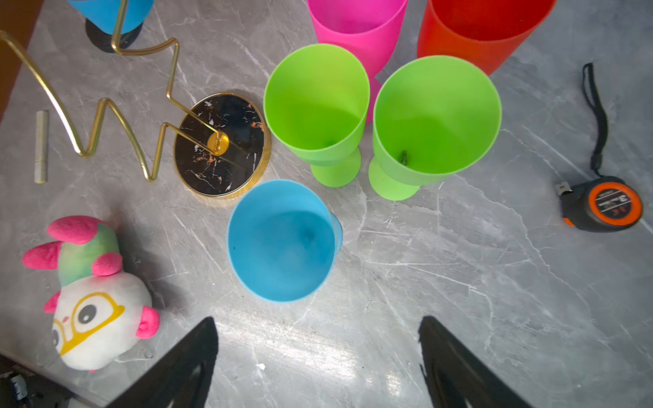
The estimated depth of the tape measure from the camera is 9.9 in.
To reach the tape measure, the hand has to go right.
